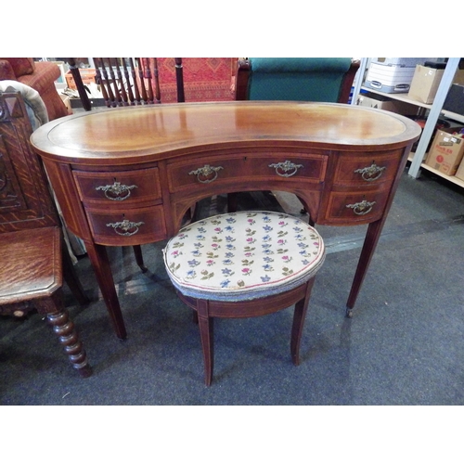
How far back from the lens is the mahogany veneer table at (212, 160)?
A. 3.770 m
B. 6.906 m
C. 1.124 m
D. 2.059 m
C
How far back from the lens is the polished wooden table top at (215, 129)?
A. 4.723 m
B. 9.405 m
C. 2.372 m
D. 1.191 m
D
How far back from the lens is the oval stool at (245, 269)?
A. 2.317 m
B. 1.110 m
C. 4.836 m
B
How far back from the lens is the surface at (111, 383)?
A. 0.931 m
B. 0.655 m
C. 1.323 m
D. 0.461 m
C
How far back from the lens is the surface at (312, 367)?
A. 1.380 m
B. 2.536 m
A
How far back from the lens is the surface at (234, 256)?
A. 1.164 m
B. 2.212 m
A
